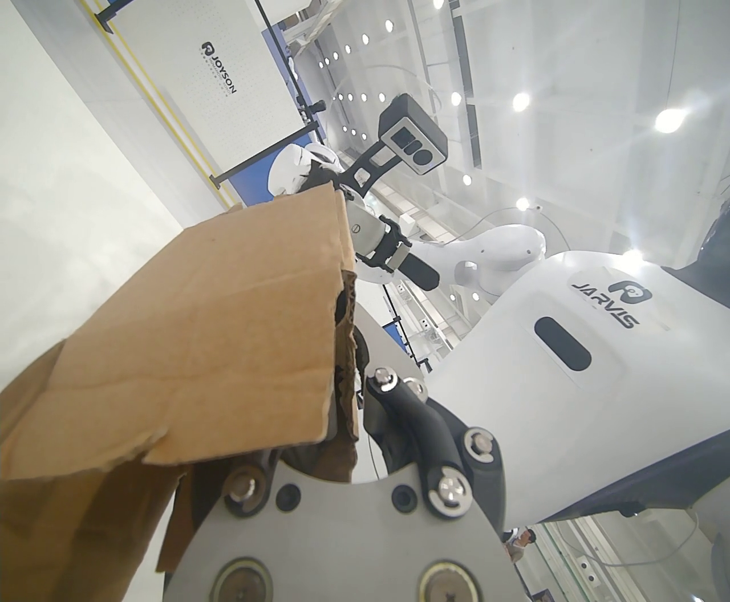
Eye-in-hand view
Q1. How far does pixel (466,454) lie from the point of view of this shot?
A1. Roughly 6.9 centimeters.

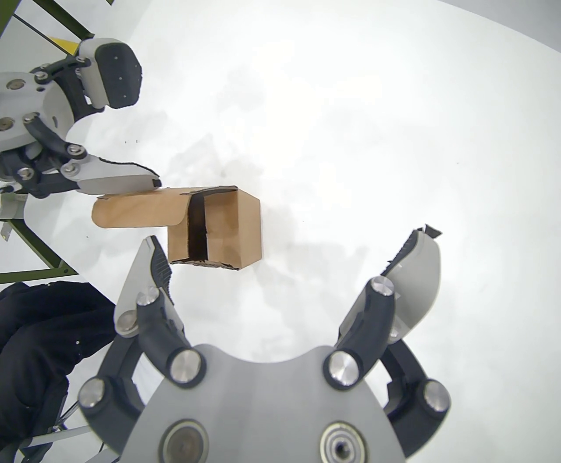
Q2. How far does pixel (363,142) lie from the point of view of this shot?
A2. Roughly 25.4 centimeters.

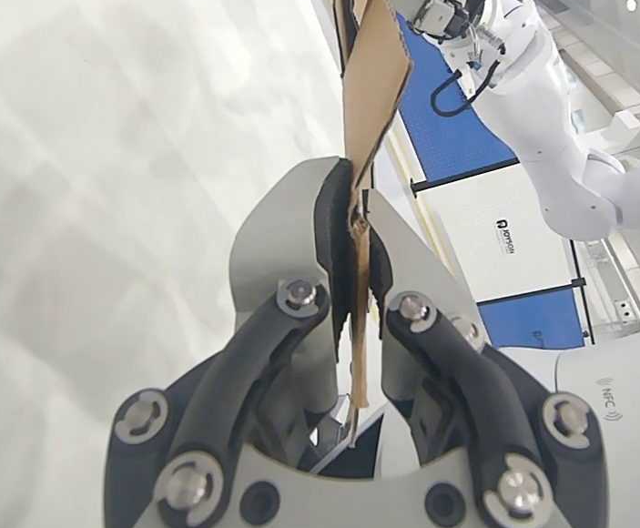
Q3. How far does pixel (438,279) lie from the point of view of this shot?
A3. Roughly 10.1 centimeters.

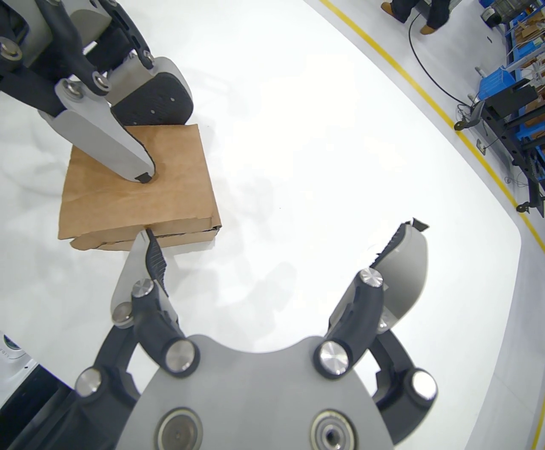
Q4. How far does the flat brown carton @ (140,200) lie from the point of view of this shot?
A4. Roughly 12.1 centimeters.

